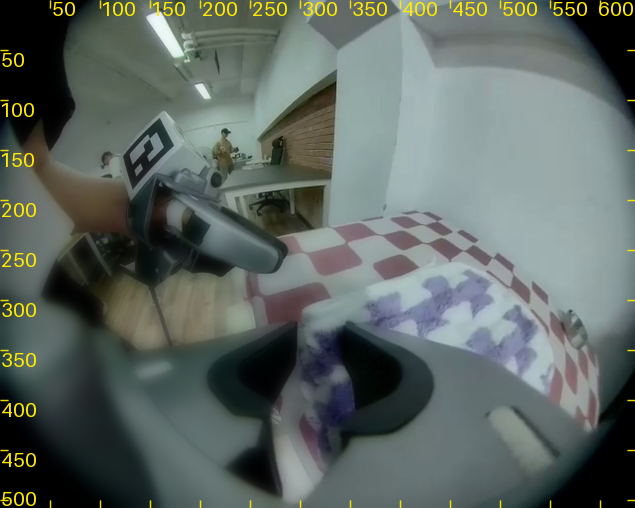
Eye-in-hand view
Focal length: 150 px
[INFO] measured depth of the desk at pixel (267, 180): 0.987 metres.
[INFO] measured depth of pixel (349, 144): 0.567 metres.
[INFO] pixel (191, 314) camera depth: 0.987 metres.
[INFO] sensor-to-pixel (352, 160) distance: 0.585 metres.
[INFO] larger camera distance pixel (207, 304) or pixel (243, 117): Pixel (243, 117).
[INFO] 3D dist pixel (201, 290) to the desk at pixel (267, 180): 1.181 metres.
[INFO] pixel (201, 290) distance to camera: 1.193 metres.
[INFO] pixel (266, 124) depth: 2.267 metres.
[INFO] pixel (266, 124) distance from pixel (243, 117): 1.894 metres.
